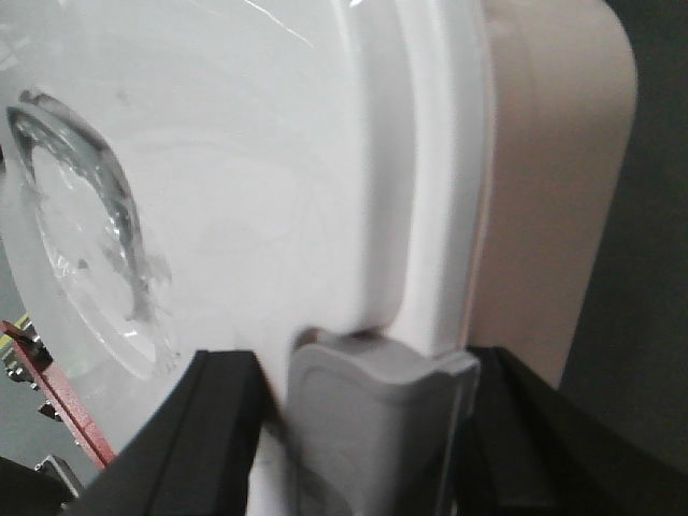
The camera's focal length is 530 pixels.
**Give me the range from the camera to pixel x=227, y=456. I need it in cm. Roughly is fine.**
Approximately 8 cm

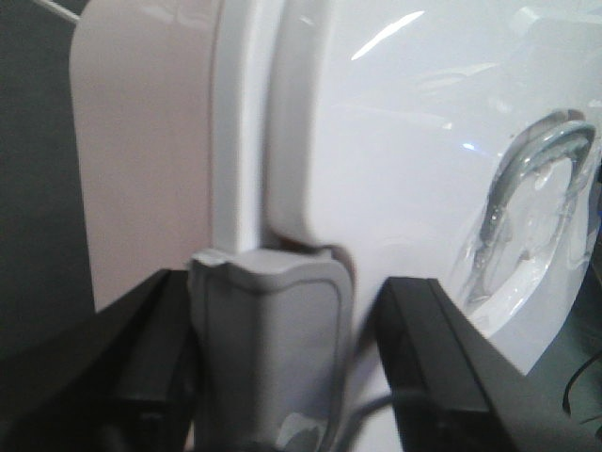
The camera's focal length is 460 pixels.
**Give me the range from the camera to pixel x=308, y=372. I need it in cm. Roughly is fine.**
Approximately 9 cm

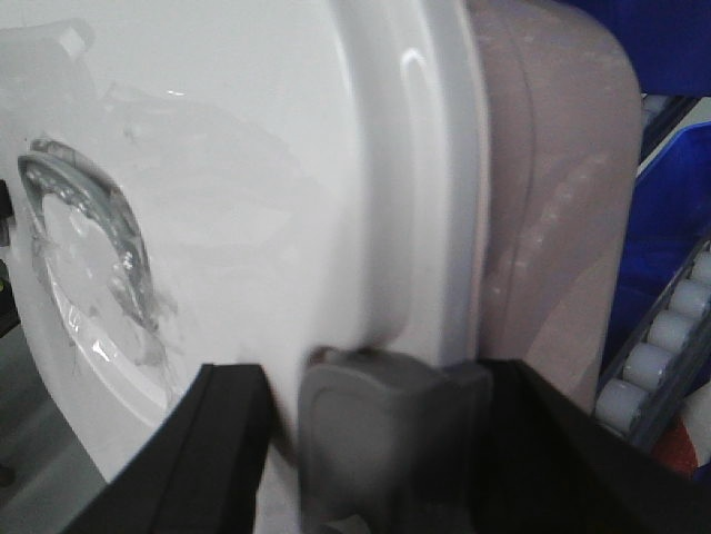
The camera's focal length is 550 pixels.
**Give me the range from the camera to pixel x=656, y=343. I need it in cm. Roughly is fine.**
Approximately 36 cm

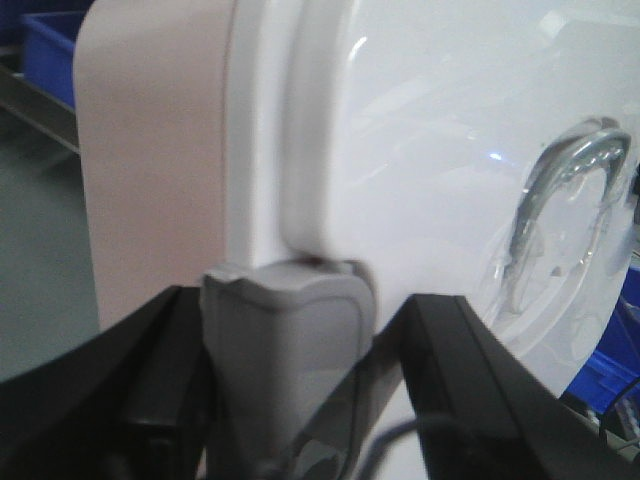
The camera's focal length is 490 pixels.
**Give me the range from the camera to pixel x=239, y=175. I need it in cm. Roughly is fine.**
Approximately 9 cm

